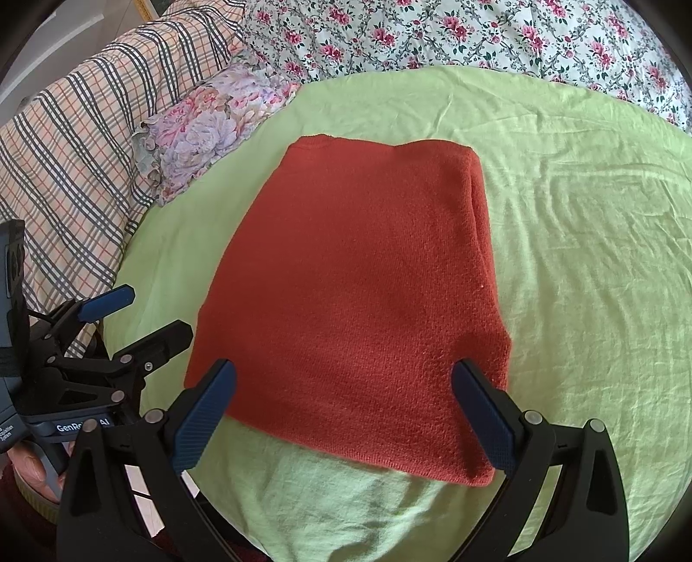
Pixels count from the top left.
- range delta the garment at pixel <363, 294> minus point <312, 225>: -47 millimetres
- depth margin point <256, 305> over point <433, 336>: 45 millimetres
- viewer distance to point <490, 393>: 79 millimetres
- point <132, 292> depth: 183 millimetres
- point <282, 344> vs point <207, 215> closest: point <282, 344>
